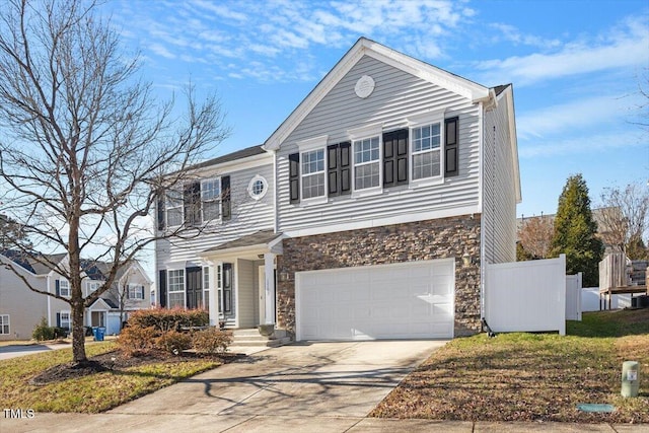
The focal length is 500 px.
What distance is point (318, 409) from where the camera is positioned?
26.1ft

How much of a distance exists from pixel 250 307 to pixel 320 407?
9.77m

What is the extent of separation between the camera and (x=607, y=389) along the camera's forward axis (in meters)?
7.38

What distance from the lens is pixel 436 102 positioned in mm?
13641

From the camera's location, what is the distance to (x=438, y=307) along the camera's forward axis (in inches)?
526

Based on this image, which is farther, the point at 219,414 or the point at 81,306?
the point at 81,306

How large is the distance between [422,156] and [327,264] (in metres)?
4.29

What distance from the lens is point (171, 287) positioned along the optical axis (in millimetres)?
19375

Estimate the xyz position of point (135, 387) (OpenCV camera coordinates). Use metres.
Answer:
(-3.93, 3.56, 10.30)

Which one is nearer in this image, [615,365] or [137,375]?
[615,365]

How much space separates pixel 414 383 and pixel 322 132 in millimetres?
9019

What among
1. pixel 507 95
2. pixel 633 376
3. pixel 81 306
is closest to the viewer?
pixel 633 376

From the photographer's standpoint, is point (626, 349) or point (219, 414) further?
point (626, 349)

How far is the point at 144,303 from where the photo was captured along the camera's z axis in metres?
43.7

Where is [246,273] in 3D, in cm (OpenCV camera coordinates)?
(-272, 199, 1738)

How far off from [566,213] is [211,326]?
22653mm

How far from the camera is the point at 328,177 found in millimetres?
15328

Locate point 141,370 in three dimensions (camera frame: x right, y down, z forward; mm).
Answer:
(-4288, 3611, 11602)

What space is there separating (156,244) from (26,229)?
26.6ft

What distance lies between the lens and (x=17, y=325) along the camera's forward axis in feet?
120

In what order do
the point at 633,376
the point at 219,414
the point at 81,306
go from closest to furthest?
the point at 633,376, the point at 219,414, the point at 81,306

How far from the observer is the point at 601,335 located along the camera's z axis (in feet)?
40.9

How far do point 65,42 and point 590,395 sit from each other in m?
13.1
